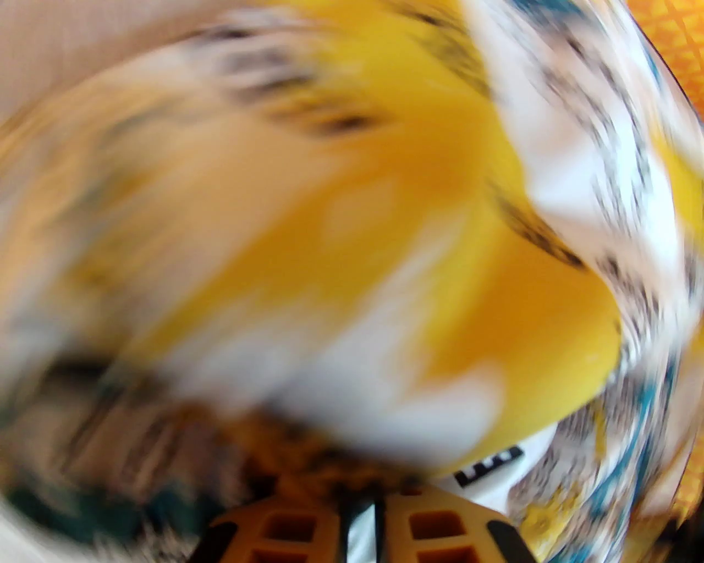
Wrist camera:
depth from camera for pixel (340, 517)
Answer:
6.6 centimetres
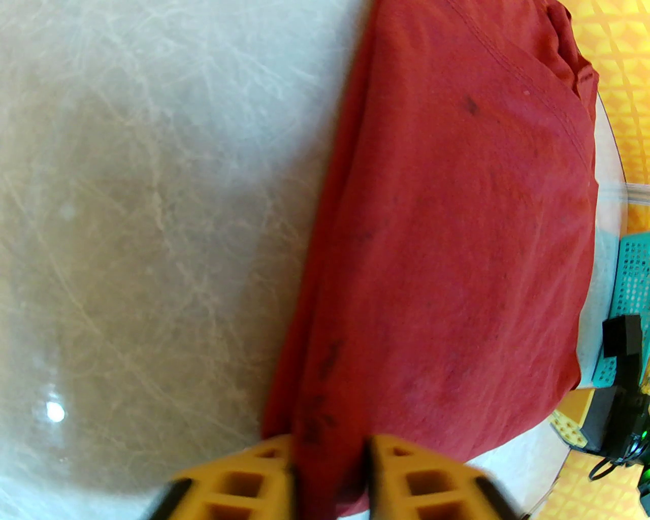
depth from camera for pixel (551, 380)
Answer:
19.6 centimetres
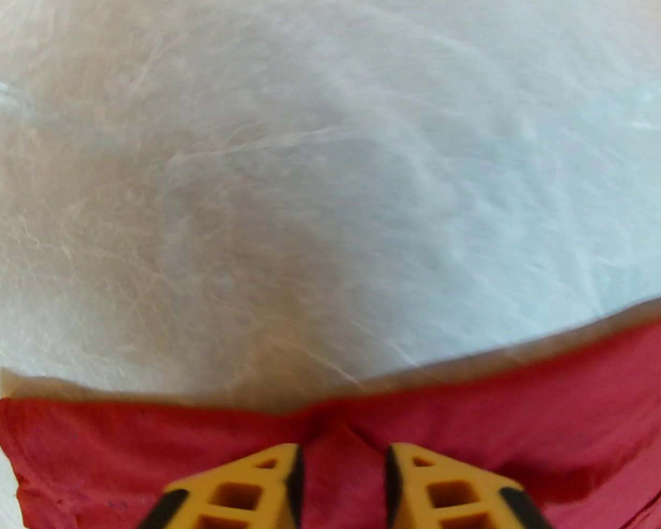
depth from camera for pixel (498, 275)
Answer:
12.0 centimetres
